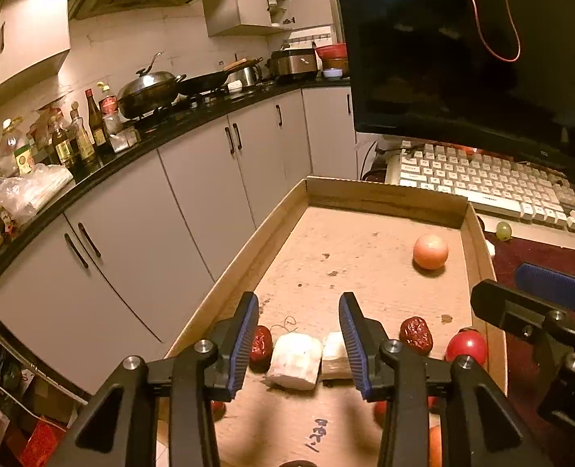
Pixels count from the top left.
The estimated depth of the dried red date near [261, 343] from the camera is 156 millimeters.
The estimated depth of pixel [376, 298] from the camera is 188 millimeters.
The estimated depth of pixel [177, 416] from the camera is 46 millimeters.
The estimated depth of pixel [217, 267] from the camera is 1095 millimeters.
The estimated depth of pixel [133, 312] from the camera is 722 millimeters.
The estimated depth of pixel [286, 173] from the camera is 1468 millimeters.
